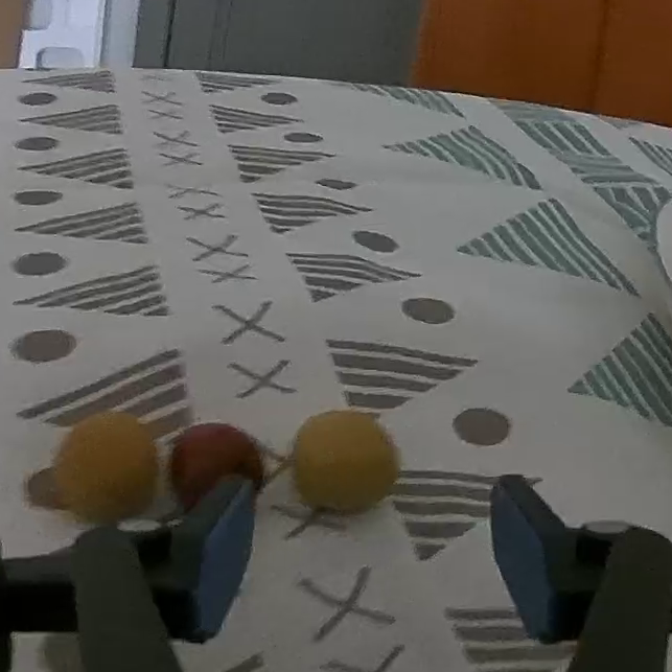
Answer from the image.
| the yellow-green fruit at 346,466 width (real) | 1.1 inches |
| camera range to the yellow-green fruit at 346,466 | 7.7 inches |
